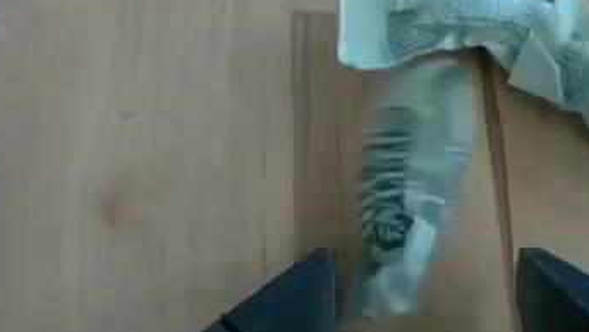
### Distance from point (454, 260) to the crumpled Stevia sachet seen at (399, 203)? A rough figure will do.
~18 mm

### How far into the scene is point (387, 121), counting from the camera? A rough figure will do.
About 115 mm.

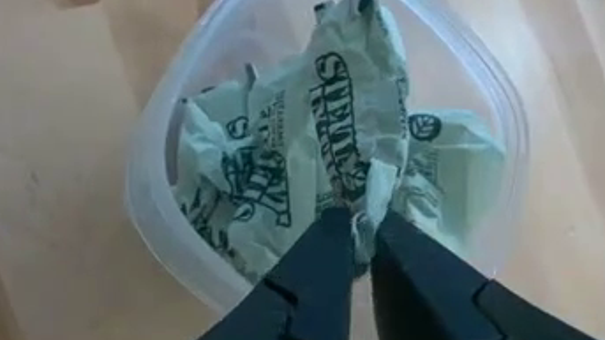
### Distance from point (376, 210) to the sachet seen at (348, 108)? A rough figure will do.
~21 mm

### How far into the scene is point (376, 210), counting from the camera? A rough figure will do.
About 104 mm.

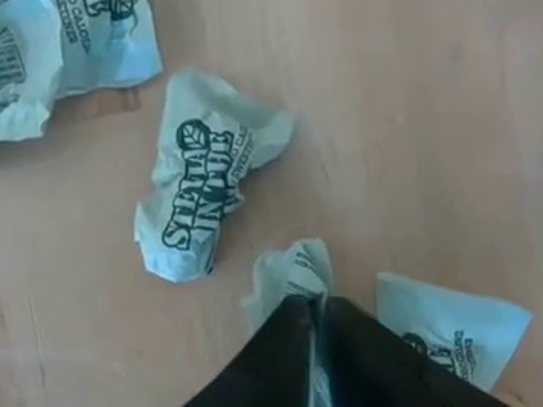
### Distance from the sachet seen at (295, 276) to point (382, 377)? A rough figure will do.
~46 mm

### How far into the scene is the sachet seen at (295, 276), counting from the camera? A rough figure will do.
About 112 mm.

